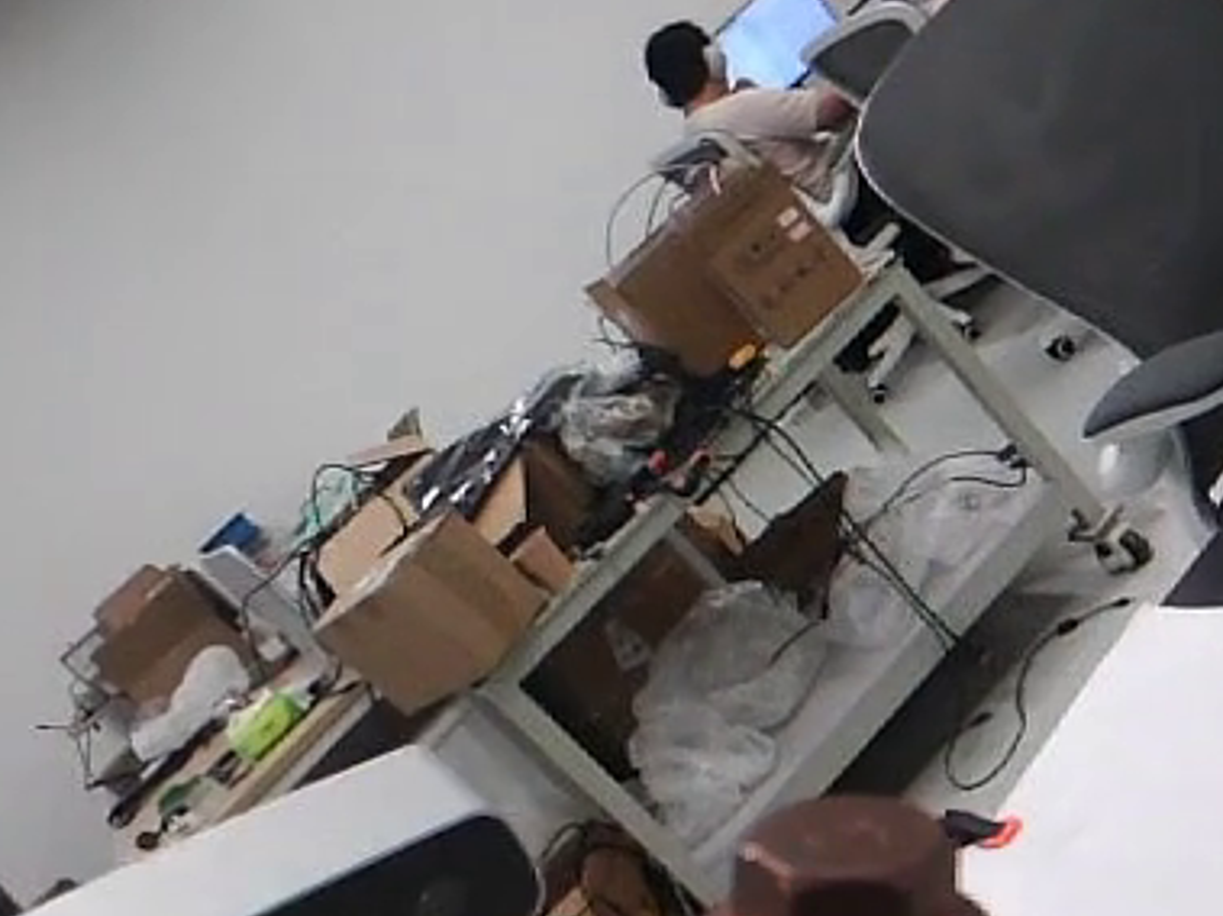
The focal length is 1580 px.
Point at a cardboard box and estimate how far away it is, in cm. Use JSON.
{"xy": [440, 611], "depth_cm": 263.9}
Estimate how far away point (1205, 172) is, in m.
1.656
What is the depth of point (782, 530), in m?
3.471
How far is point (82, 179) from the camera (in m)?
4.079
